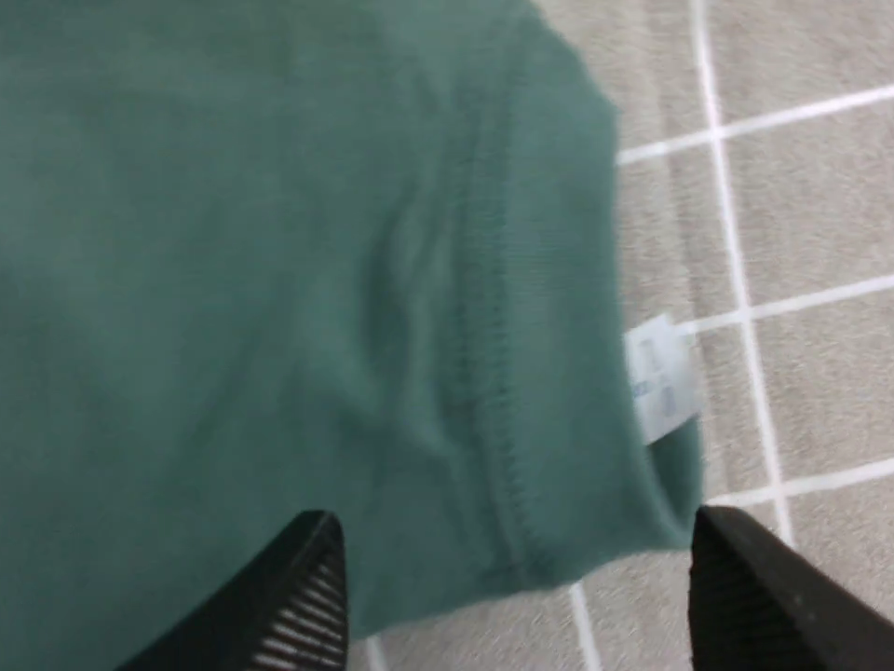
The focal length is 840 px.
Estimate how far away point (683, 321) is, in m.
0.186
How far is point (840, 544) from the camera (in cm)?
19.0
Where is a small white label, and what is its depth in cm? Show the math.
Location: (661, 378)
Opposite edges: (655, 316), (674, 429)
Size in pixels = sqrt((674 - 655)^2 + (429 - 316)^2) = 115 px
Actual size ≈ 2.5 cm
Distance from the camera = focal length * actual size / size in pixels = 840 * 2.5 / 115 = 18.3 cm
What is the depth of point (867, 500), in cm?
18.9
